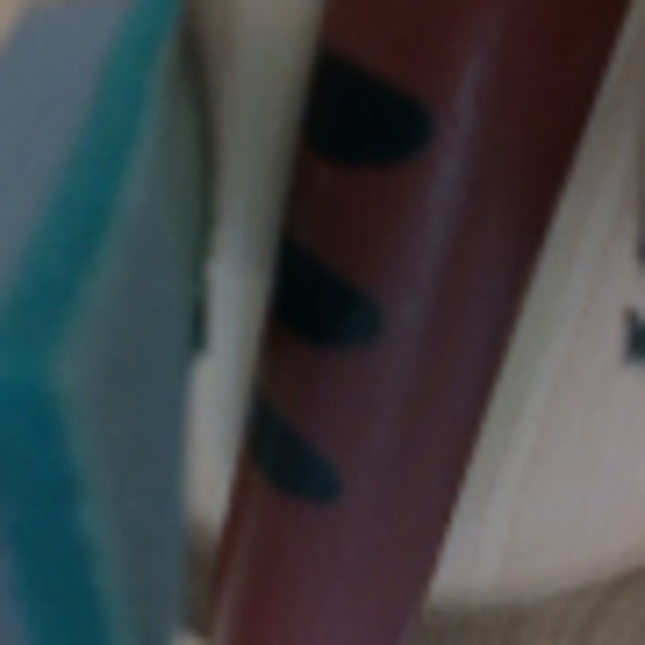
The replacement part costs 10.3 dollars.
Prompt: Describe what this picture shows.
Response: A blurry close-up shows a long, dark reddish-brown cylindrical object with three black marks on its side, lying near a teal and grey object on a pale surface.

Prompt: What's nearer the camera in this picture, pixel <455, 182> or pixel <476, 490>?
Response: Pixel <455, 182>.

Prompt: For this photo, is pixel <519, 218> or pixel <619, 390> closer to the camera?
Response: Pixel <519, 218>.

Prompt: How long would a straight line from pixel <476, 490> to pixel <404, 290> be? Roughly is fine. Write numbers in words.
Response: Three centimetres.

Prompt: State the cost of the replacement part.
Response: The replacement part costs 10.3 dollars.

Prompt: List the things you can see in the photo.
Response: There is a dark reddish-brown sausage-like object with black marks, a teal and grey item, and a pale whitish object behind them.

